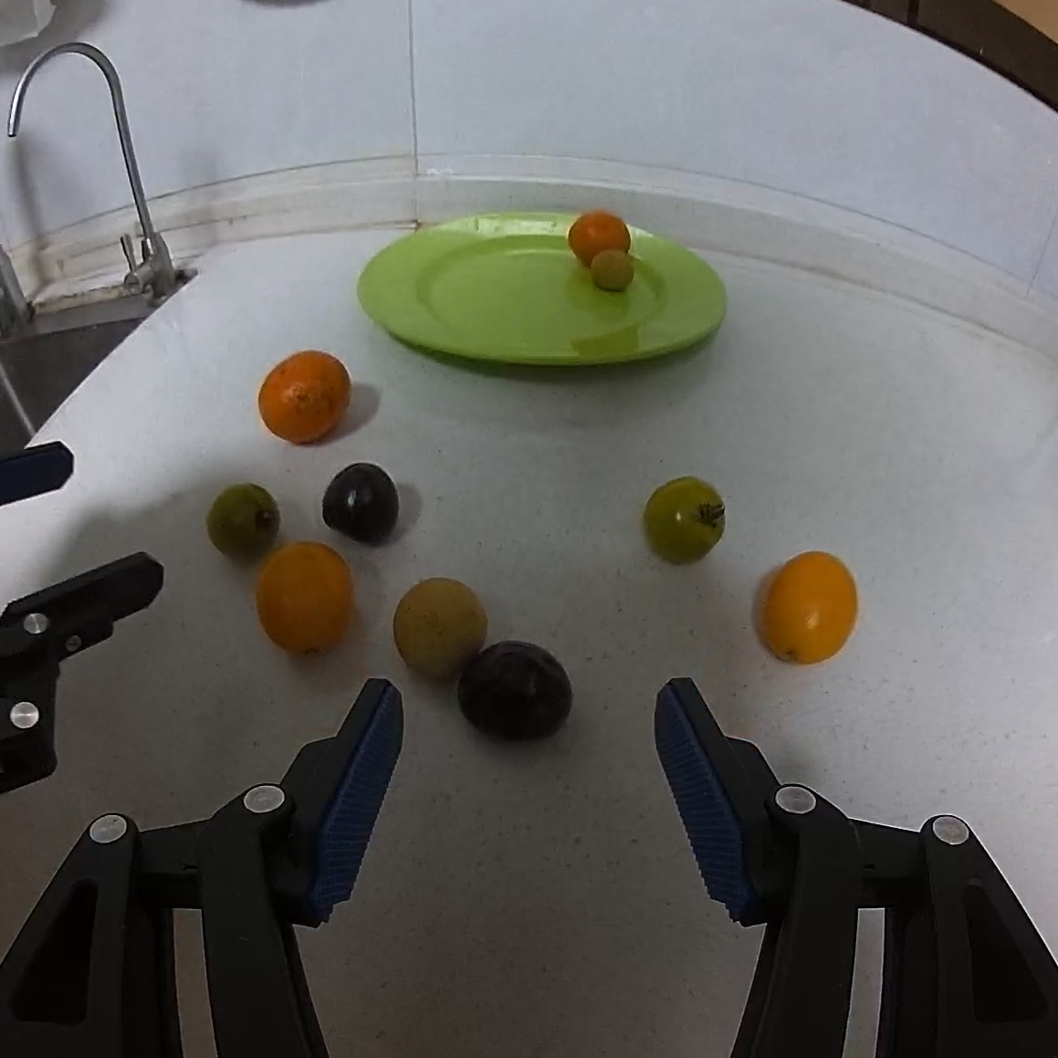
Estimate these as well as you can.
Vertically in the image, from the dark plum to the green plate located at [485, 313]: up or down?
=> up
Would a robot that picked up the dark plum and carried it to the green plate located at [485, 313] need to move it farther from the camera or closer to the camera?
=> farther
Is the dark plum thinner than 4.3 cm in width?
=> Yes.
